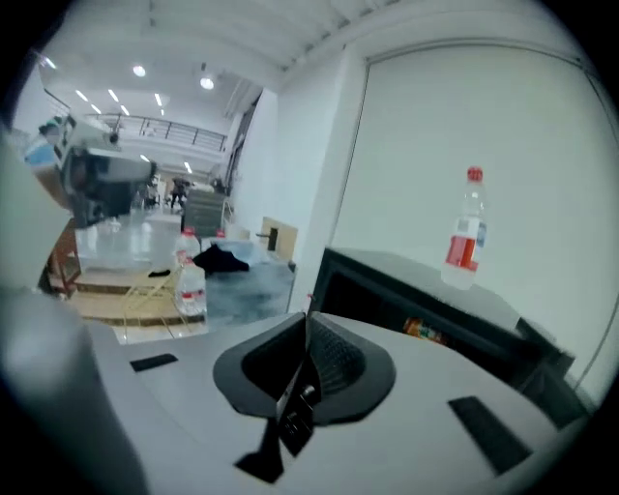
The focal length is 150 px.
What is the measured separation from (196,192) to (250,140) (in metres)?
1.310

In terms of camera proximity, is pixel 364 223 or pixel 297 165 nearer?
pixel 364 223

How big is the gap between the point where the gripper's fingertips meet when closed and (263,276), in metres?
0.694

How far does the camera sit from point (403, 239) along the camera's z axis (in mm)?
634

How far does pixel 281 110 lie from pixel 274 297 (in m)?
1.856

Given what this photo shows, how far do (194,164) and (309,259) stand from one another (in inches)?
245.38

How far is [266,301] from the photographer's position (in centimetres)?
81.0

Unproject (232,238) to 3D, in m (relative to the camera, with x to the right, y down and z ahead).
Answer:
(-0.990, -0.093, 1.748)

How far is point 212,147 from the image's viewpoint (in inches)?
174.20

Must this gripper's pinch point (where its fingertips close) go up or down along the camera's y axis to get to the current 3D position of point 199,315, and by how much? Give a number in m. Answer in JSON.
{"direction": "down", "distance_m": 0.556}

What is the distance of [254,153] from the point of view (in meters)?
1.762

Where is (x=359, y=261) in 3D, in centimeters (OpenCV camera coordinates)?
(7.3, 2.4, 21.3)

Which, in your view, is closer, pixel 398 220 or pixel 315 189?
pixel 398 220

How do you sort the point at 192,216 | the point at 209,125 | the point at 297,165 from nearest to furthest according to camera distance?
1. the point at 297,165
2. the point at 192,216
3. the point at 209,125

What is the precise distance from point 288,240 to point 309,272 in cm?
25.3

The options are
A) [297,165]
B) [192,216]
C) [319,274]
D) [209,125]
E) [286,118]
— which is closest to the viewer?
[319,274]

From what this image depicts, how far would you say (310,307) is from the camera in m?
0.292

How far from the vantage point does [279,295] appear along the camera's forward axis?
2.823 ft

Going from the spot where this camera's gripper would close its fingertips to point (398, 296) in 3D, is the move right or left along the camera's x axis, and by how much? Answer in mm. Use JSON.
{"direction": "right", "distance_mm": 116}

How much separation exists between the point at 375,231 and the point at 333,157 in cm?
50.1

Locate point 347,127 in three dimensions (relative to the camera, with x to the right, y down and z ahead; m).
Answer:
(0.239, -0.762, 0.781)

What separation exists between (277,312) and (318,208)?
0.708 meters

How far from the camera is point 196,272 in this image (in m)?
0.995

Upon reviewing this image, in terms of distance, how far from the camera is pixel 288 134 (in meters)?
1.103

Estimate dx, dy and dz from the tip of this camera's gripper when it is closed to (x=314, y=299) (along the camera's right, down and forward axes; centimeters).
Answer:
(1.6, 5.4, 17.7)

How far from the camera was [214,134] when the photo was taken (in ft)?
14.003

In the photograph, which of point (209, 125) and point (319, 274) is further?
point (209, 125)
